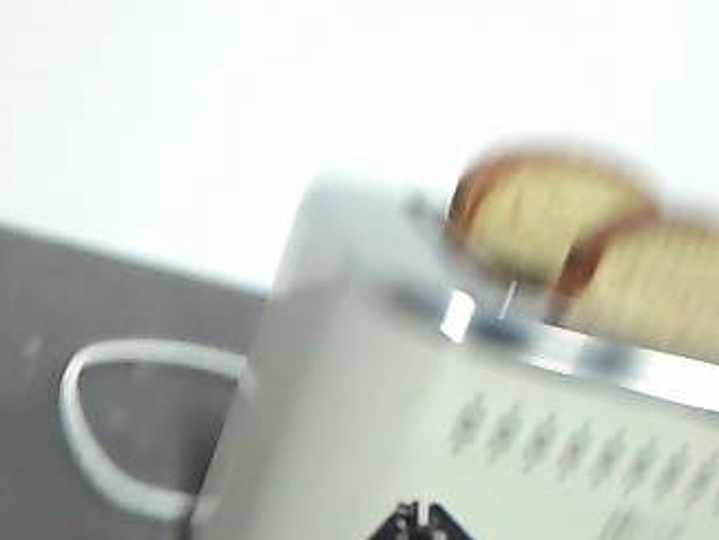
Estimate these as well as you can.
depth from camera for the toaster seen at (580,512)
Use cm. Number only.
34.2
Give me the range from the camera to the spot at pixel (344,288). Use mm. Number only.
342
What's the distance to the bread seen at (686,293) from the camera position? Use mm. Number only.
362
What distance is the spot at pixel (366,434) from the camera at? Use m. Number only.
0.328
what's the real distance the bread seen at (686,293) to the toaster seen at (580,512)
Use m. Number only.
0.089
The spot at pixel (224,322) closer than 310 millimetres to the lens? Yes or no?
no
